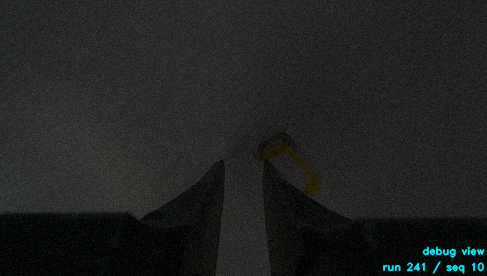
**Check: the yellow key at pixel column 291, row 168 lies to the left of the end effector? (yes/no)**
No.

